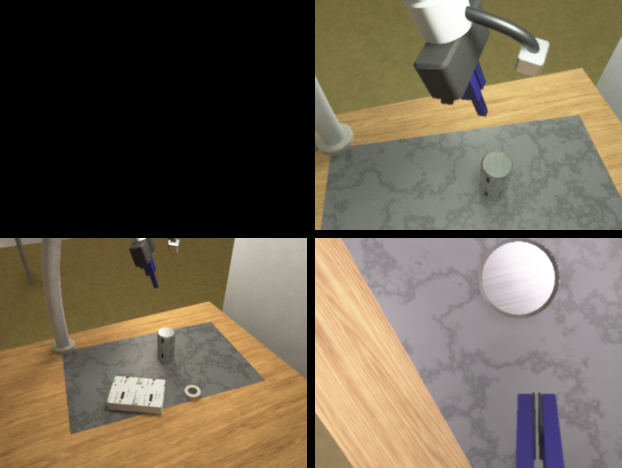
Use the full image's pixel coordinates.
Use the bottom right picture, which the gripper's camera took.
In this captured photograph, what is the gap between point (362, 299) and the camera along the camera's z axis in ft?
1.528

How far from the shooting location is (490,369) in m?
0.449

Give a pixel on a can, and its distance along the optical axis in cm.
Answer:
(519,277), 29.5 cm

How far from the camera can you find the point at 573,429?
0.444 metres

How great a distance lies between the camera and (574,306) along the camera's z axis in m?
0.408

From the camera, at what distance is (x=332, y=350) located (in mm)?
491
